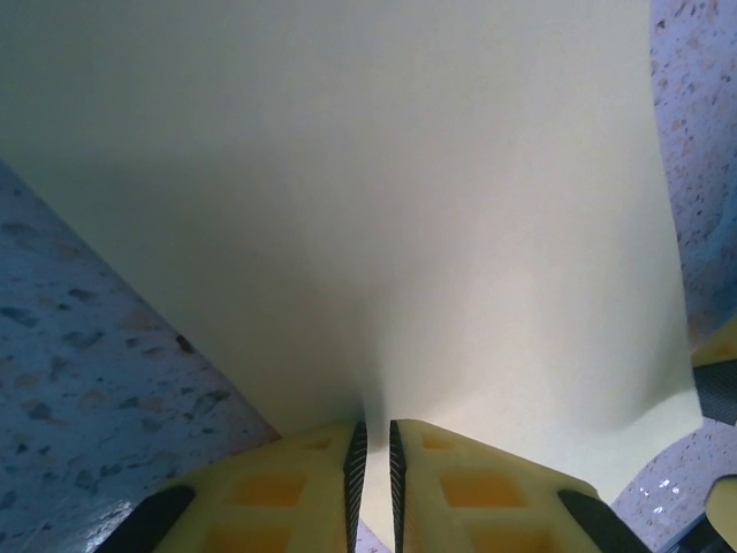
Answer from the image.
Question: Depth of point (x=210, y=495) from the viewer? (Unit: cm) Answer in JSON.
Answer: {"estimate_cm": 6.1}

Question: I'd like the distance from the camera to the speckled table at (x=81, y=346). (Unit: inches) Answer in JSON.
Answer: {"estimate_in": 2.3}

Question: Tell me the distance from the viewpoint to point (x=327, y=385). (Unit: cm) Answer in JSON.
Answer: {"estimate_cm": 8.3}

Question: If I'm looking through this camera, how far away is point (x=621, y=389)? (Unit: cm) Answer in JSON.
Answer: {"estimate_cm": 14.0}

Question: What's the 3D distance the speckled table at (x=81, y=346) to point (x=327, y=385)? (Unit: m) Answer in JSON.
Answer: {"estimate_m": 0.040}

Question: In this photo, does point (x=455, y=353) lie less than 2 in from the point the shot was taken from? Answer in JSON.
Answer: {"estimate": false}

